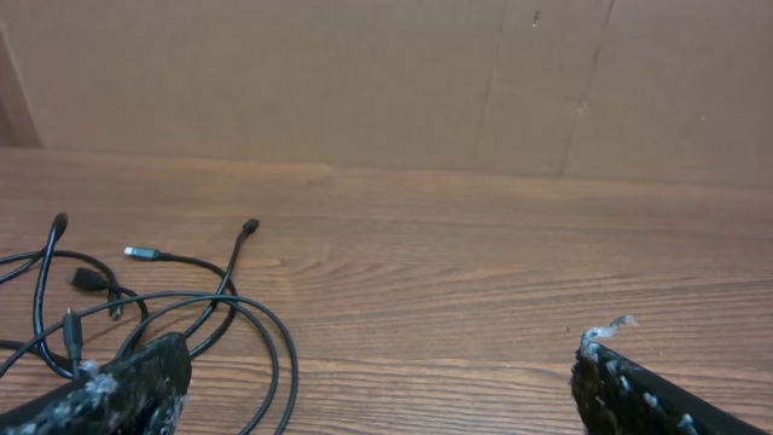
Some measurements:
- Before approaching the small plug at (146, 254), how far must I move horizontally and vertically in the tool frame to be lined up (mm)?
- 235 millimeters left / 126 millimeters down
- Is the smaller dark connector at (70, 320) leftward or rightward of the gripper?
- Left
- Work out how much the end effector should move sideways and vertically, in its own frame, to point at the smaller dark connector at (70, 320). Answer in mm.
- 207 millimeters left / 100 millimeters down
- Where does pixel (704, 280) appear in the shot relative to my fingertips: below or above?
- Above
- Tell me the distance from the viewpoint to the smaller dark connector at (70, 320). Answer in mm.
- 255 millimeters
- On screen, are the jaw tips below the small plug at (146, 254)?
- Yes
